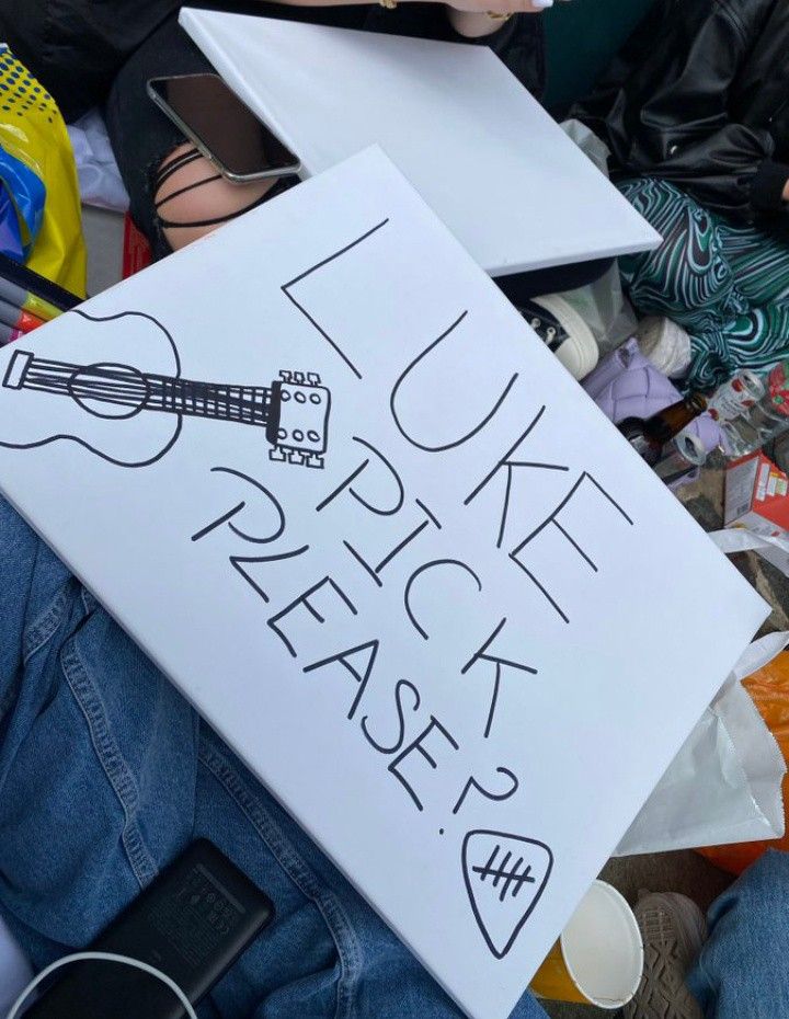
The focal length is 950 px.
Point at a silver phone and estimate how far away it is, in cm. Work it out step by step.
Pixel: (223, 127)
Endpoints: (151, 78), (293, 175)
Apparent span = √((293 - 151)² + (175 - 78)²) = 172 px
True span ≈ 13.1 cm
Distance from the camera = focal length · true span / apparent span = 950 · 13.1 / 172 = 72.4 cm
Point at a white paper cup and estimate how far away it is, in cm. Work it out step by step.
Pixel: (595, 953)
Endpoints: (572, 1000), (621, 896)
Apparent span = √((621 - 572)² + (1000 - 896)²) = 115 px
True span ≈ 9.6 cm
Distance from the camera = focal length · true span / apparent span = 950 · 9.6 / 115 = 79.3 cm
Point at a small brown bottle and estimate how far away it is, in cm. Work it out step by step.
Pixel: (662, 426)
Endpoints: (631, 445), (707, 399)
Apparent span = √((707 - 631)² + (445 - 399)²) = 89 px
True span ≈ 10.3 cm
Distance from the camera = focal length · true span / apparent span = 950 · 10.3 / 89 = 109.9 cm
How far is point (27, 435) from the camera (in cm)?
49.1
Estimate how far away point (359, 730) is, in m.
0.51
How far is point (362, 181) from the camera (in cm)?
59.3
